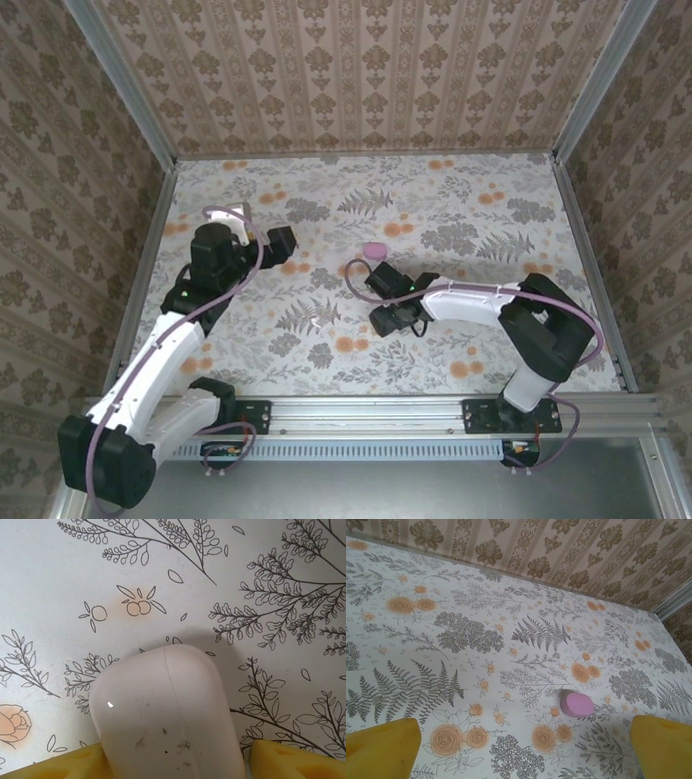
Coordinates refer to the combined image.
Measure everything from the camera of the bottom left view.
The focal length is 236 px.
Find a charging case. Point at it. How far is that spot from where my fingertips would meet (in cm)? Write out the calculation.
Where the fingertips would meet: at (183, 752), depth ≈ 9.3 cm
Charging case: at (166, 717), depth ≈ 7.5 cm
Forward = object depth - fingertip depth = 7.5 - 9.3 = -1.8 cm
Right of the fingertips ≈ -0.5 cm
Down from the fingertips ≈ -1.8 cm
Straight-line distance = √(forward² + right² + down²) = √((-1.8)² + (-0.5)² + (-1.8)²) = 2.6 cm
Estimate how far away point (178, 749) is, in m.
0.076
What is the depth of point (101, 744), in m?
0.082
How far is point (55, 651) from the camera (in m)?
0.088
